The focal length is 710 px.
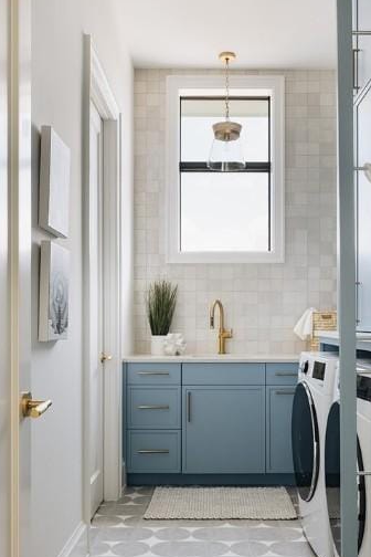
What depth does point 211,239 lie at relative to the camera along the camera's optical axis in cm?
511

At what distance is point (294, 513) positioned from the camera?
12.5 feet

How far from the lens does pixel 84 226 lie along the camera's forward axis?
3.11 meters

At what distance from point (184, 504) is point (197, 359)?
0.85 m

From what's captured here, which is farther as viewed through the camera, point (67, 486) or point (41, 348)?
point (67, 486)

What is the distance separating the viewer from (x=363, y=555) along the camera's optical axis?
89.3 inches

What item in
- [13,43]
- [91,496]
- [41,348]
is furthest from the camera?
[91,496]

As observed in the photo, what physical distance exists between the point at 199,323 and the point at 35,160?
9.42ft

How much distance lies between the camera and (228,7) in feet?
13.1

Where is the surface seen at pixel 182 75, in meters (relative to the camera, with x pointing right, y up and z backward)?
(-0.02, 1.45, -5.08)

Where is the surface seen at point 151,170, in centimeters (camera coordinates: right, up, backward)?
(-24, 77, -507)

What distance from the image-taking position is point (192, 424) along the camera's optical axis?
4.36 metres

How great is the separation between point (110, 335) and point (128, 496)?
963mm

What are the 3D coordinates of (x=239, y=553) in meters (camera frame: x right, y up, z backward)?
(0.24, -1.24, -3.21)

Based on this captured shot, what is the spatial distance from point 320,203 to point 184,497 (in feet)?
7.34

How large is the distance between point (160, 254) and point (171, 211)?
1.04ft

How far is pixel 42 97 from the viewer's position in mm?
2352

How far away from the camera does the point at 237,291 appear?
16.4 feet

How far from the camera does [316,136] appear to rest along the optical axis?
198 inches

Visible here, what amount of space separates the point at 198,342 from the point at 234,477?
1.00 m

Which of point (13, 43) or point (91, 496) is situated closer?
point (13, 43)

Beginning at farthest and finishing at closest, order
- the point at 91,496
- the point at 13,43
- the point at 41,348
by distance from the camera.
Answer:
the point at 91,496 > the point at 41,348 > the point at 13,43

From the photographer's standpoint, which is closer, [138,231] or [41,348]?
[41,348]
